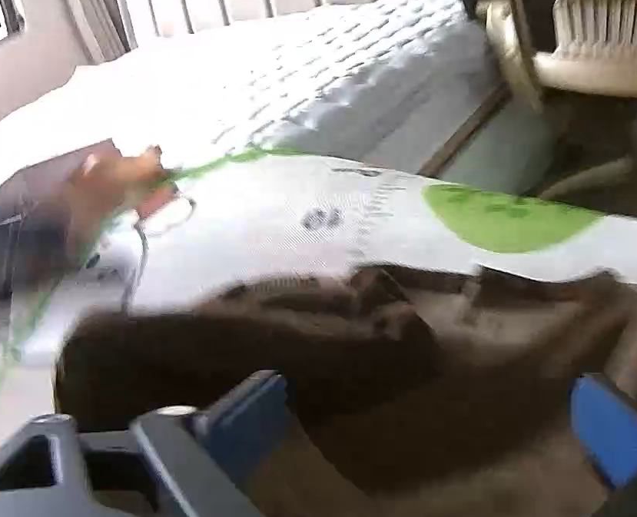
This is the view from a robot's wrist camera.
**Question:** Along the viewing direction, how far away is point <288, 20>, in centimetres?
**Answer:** About 141.9 cm

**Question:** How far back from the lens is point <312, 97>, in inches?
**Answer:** About 29.8 in

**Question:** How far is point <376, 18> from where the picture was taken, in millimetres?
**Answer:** About 1117 mm

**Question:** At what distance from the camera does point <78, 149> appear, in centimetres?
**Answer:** About 68.2 cm

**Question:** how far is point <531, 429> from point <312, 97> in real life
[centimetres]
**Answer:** About 62.9 cm

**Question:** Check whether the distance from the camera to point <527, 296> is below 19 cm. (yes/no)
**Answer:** No

